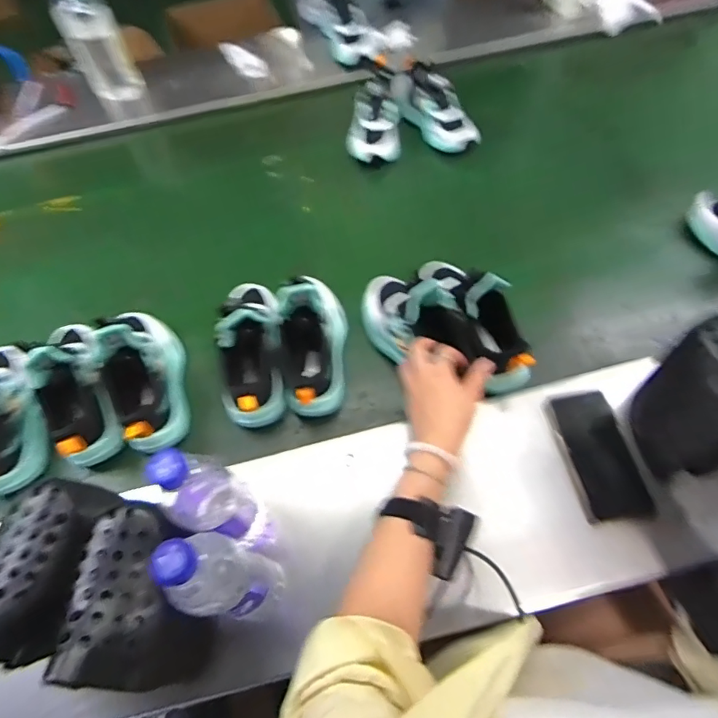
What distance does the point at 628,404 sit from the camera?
0.619 metres

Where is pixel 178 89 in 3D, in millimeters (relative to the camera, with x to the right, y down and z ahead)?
(-404, -604, 1081)

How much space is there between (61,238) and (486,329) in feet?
2.666

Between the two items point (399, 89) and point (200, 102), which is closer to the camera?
point (399, 89)

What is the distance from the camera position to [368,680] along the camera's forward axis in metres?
0.339

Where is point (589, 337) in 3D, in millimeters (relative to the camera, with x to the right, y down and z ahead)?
(347, -32, 727)

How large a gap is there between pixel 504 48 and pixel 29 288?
3.953 ft

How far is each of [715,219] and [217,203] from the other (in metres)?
0.918

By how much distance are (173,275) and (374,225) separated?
43.4cm

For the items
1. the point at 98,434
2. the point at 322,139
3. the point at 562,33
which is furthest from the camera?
the point at 562,33

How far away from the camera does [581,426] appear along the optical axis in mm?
618

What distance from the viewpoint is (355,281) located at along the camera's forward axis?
1.057 m

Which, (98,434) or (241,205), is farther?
(241,205)

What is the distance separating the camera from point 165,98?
1.092m

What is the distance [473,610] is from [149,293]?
824mm

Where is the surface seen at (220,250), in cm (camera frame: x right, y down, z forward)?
(-29.8, -23.4, 104.0)

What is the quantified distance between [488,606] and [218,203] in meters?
0.902

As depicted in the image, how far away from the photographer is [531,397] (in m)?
0.650

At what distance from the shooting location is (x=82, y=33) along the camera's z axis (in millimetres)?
950

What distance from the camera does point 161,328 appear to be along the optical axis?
705 mm

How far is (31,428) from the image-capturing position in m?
0.632

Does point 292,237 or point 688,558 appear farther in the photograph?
point 292,237

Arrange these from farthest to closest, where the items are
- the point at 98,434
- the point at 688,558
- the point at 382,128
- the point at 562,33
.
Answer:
the point at 562,33
the point at 382,128
the point at 98,434
the point at 688,558
